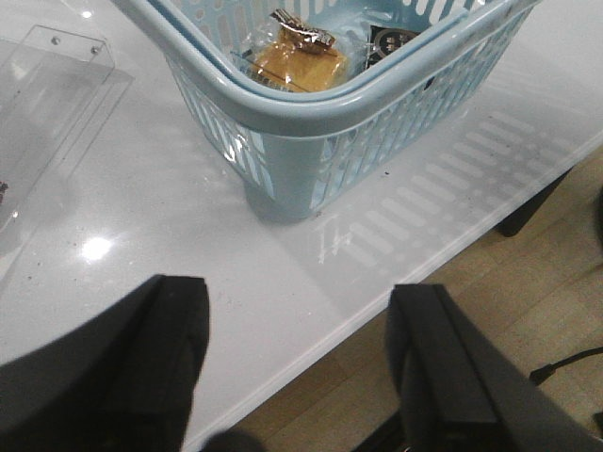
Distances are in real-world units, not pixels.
point-to-point distance the spot at (x=567, y=310)–the spot at (x=505, y=305): 16.0cm
distance camera to the spot at (x=366, y=138): 32.1cm
the spot at (x=387, y=250) distance to camera: 39.1cm
